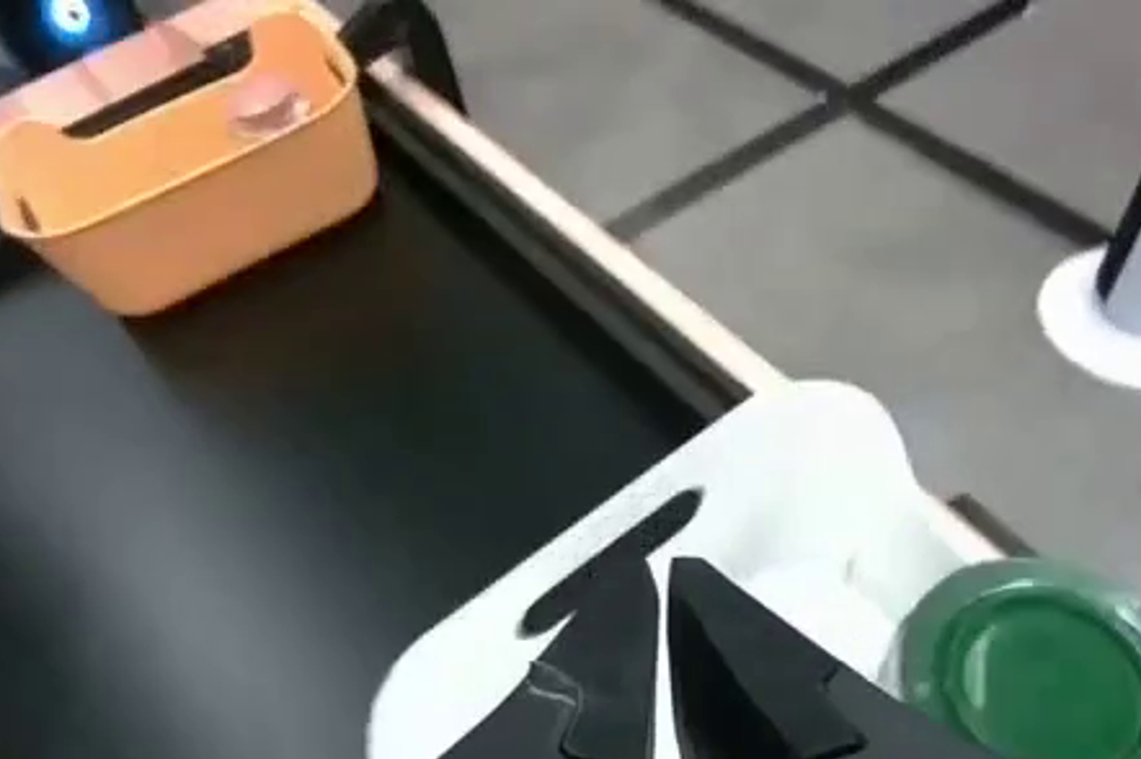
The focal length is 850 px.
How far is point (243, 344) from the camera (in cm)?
36.3
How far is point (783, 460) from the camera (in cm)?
20.2
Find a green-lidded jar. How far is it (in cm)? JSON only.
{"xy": [1039, 659], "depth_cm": 12.9}
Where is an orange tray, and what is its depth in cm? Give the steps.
Location: (153, 205)
Edges: (27, 242), (359, 99)
Size in the image = sqrt((359 - 27)**2 + (242 - 99)**2) = 361 px
True size ~ 14.3 cm
Depth = focal length * true size / size in the image = 850 * 14.3 / 361 = 33.7 cm
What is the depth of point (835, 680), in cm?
7.2
